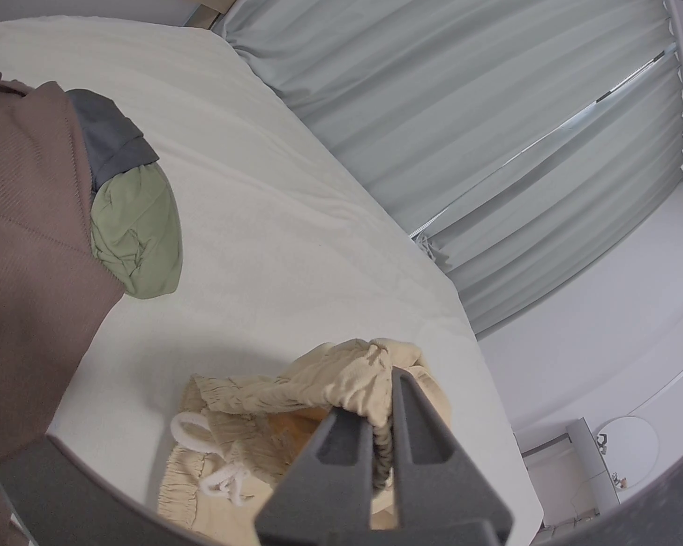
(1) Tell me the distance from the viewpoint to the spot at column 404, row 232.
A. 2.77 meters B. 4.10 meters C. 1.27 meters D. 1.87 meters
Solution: C.
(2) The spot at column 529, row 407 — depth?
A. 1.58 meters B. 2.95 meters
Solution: A.
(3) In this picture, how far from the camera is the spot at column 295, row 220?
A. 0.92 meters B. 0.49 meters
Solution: B.
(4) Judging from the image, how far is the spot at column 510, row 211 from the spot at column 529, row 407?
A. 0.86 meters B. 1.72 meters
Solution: B.
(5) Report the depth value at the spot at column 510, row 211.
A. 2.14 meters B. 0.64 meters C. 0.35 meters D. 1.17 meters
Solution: D.
